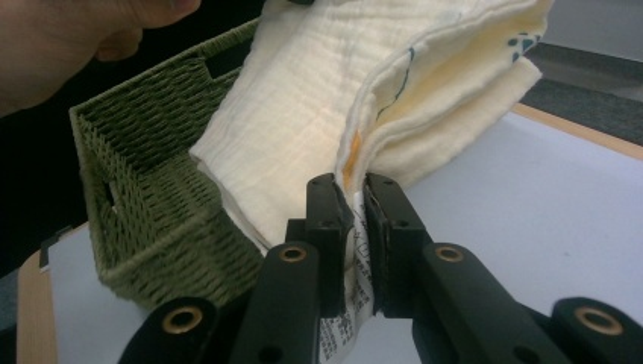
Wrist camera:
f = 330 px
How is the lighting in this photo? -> It is rather dim, with the upper left corner especially dark.
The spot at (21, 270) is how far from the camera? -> Maybe 392 millimeters.
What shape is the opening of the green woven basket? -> Roughly rectangular
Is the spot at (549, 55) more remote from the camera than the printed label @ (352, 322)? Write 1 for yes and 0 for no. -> 1
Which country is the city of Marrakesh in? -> Morocco
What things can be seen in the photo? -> A cream cloth with a printed tag, a green woven basket, black gripper jaws, part of a hand, and a white surface with a wooden edge.
